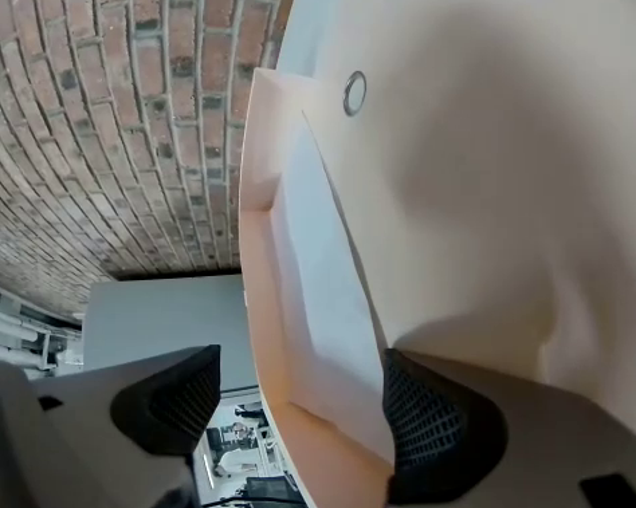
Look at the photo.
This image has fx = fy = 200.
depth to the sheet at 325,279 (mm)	164
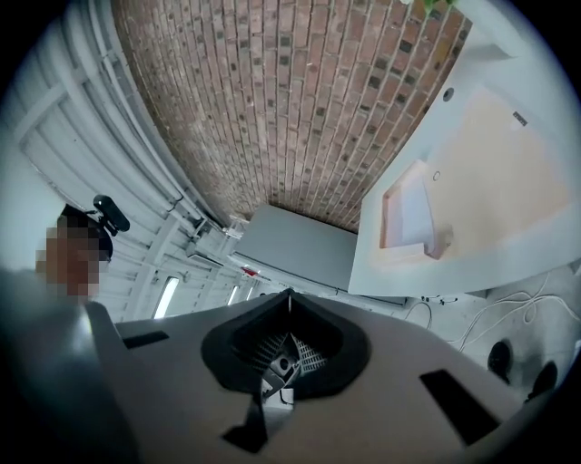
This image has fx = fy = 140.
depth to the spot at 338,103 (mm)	422
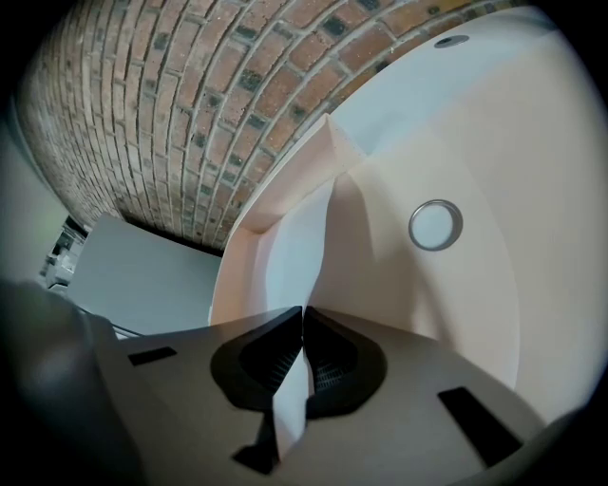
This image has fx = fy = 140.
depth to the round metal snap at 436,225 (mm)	58
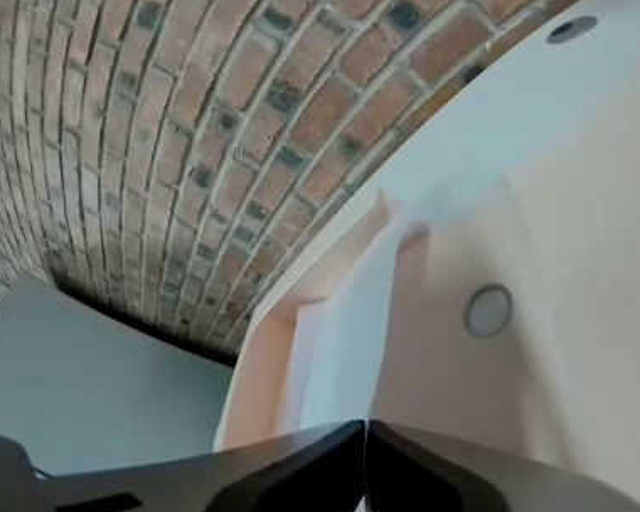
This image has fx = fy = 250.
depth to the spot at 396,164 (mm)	316
